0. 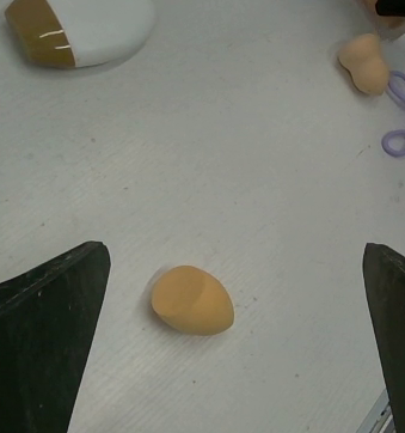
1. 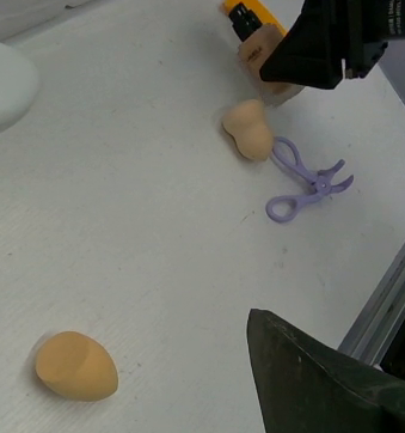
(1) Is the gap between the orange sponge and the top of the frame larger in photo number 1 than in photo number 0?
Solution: Yes
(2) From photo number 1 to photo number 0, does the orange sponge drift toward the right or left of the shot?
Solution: Right
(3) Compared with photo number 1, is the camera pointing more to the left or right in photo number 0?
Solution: Left
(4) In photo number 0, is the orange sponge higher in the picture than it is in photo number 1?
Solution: Yes
